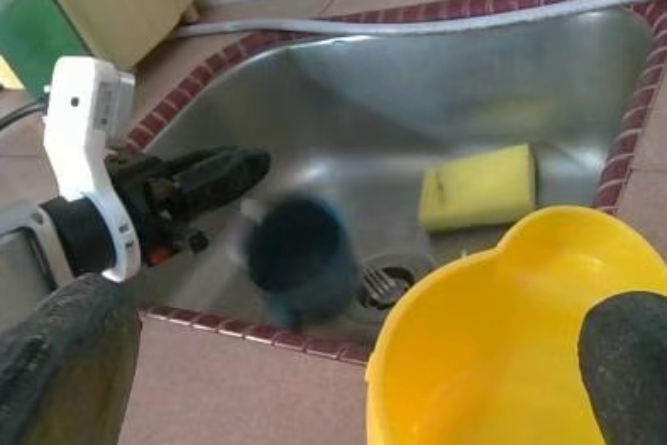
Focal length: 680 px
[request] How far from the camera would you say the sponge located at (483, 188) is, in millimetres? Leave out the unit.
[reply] 570
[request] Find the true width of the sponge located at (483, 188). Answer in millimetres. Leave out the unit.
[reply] 94
